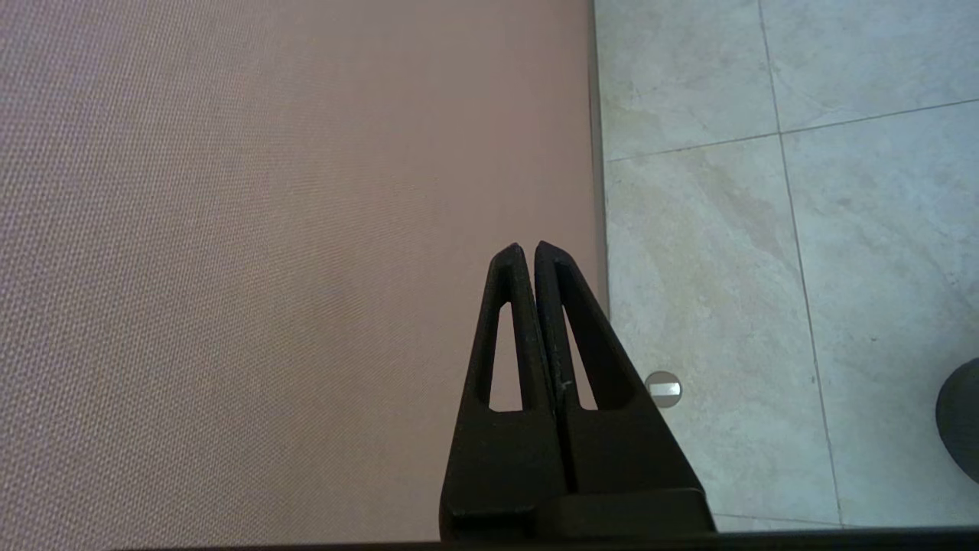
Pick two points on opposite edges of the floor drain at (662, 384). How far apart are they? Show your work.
Real size ~ 5.8 cm
Opposite edges: (655, 372), (674, 404)
Size in the image = sqrt((674 - 655)**2 + (404 - 372)**2) = 37 px
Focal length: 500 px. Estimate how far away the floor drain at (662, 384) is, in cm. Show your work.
Distance from the camera = focal length * real size / size in the image = 500 * 5.8 / 37 = 78.4 cm
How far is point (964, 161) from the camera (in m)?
0.74
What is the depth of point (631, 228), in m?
0.91
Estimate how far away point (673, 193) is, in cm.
89.9
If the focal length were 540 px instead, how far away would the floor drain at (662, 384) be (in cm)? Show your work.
Distance from the camera = focal length * real size / size in the image = 540 * 5.8 / 37 = 84.6 cm
